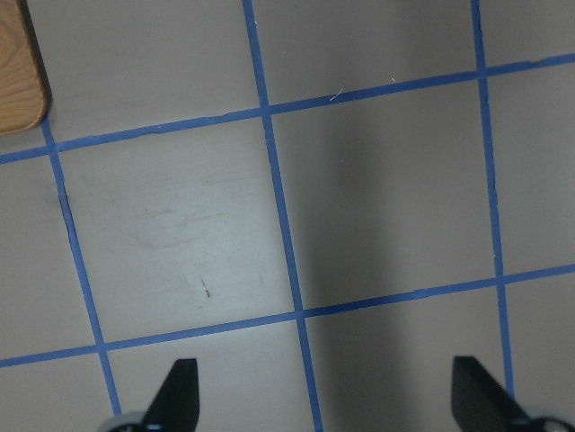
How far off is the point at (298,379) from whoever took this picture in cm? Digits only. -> 50.6
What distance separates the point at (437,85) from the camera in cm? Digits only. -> 45.4
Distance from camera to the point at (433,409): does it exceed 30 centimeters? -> yes
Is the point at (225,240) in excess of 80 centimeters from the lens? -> no
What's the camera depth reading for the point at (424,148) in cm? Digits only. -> 46.4
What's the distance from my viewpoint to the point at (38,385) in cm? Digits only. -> 50.2
